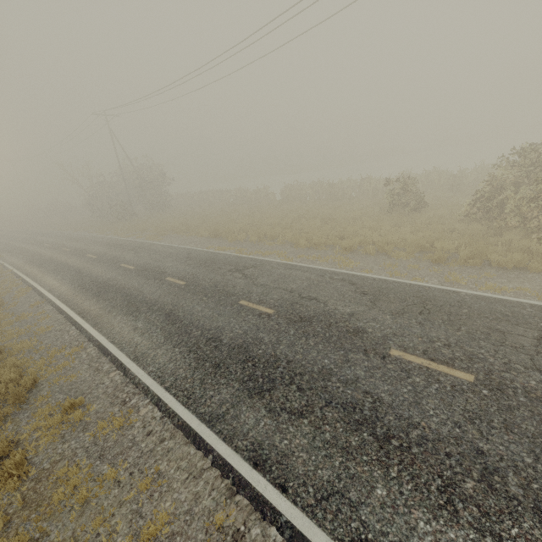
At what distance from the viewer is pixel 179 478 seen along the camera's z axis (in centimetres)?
455

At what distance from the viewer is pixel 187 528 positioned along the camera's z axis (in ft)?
12.8

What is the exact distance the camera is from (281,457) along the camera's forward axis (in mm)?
4402

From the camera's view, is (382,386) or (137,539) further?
(382,386)

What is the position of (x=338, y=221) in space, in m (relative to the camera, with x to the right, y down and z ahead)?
(4.29, -3.15, 17.25)

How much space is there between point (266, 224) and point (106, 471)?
16.1 m

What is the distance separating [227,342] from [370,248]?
24.7ft

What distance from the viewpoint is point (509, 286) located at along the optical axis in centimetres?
799

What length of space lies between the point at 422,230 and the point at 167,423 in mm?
13123

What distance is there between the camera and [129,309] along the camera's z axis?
10.2m

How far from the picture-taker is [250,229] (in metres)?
19.5

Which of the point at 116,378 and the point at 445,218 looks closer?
the point at 116,378

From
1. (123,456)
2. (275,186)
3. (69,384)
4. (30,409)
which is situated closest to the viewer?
(123,456)

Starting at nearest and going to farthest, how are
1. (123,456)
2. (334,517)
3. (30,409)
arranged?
(334,517)
(123,456)
(30,409)

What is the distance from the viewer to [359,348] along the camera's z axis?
6250 millimetres

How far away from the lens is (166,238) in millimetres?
21391

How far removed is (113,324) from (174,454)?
19.8 feet

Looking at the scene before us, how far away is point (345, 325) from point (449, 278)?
4.54 meters

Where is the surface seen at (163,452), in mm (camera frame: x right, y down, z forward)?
(-1981, 3359, 5012)

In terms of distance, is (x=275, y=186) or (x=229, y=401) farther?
(x=275, y=186)

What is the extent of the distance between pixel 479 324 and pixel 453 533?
4.55m

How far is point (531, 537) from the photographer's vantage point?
3.09 metres

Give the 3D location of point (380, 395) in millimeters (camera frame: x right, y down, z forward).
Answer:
(2041, 2324, 5043)
